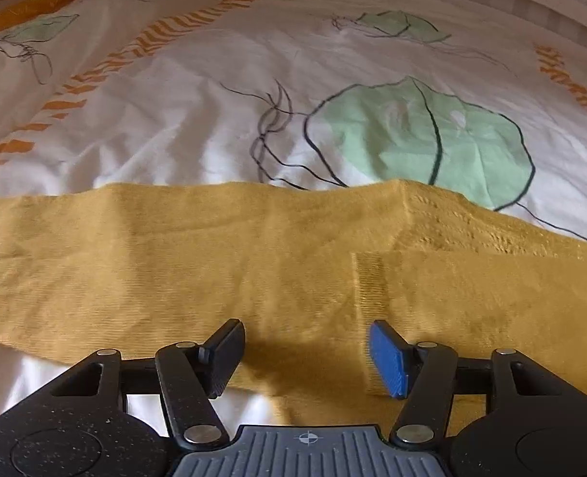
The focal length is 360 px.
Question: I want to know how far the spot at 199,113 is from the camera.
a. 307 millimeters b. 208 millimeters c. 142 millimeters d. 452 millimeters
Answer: a

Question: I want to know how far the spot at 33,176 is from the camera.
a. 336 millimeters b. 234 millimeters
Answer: b

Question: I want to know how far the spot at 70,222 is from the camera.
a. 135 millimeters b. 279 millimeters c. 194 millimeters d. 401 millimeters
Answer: c

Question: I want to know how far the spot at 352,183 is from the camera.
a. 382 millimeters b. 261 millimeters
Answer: b

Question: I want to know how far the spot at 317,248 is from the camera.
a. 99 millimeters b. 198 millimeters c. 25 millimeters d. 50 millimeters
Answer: b

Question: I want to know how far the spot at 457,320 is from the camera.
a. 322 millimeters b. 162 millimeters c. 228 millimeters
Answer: b

